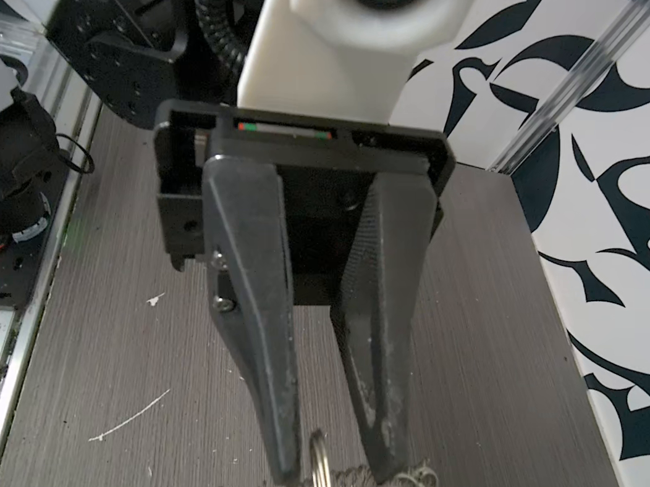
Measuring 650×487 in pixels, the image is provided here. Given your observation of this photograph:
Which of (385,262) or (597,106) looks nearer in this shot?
(385,262)

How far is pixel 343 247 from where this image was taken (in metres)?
0.16

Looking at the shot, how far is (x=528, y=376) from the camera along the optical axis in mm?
570

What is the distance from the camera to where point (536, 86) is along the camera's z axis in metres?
0.75

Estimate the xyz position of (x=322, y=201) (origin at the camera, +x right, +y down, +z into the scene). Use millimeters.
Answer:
(-1, -12, 139)

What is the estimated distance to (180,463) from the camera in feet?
1.24

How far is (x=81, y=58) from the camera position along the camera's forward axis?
0.736 ft

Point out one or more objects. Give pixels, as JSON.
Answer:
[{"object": "small ring", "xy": [321, 470]}]

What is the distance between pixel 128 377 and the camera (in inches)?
16.03

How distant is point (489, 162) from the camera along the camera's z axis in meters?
0.89

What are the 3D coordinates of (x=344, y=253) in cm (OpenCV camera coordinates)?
(0.7, 0.5, 15.9)

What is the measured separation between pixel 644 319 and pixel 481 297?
0.22m

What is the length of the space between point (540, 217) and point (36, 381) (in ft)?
2.62

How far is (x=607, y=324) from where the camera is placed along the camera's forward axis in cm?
61.9

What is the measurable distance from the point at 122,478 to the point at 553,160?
0.80m

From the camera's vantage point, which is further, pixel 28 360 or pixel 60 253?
pixel 60 253

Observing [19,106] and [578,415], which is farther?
[578,415]

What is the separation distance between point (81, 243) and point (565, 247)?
0.73 metres
